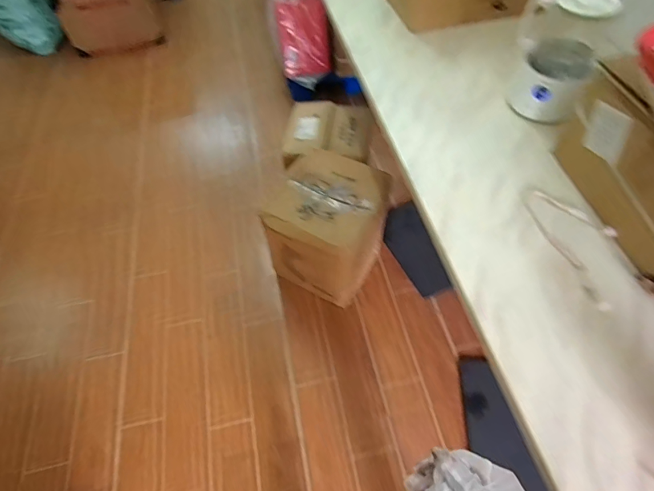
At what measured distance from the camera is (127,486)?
1215mm

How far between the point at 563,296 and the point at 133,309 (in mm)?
1473

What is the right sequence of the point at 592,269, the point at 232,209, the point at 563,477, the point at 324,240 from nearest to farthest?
1. the point at 563,477
2. the point at 592,269
3. the point at 324,240
4. the point at 232,209

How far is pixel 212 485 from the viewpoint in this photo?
3.972 feet

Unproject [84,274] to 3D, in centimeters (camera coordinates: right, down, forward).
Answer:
(-99.6, 11.8, 163.4)

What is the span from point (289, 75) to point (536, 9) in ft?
4.725

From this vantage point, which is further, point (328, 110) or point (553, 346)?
point (328, 110)

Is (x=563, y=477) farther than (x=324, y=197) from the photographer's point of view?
No

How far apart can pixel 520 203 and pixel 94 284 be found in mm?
1579

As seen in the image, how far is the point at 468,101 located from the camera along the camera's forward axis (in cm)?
109.4

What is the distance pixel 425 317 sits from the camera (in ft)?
4.915

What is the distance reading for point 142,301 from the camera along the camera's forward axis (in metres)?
1.589

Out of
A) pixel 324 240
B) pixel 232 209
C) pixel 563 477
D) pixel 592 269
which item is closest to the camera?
pixel 563 477

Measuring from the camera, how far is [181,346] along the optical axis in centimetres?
148.3

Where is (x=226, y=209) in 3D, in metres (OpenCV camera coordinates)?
(-0.457, -0.165, 1.809)

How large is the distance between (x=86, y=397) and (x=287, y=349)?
697mm

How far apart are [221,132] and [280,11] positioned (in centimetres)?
68.7

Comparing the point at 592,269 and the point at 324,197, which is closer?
the point at 592,269

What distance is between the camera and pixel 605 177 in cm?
79.5

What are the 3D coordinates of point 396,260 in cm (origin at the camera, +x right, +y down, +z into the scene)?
(28.8, 6.3, 164.4)

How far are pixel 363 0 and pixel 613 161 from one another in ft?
3.283

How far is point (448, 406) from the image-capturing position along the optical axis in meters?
1.324

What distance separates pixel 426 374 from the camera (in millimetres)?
1380
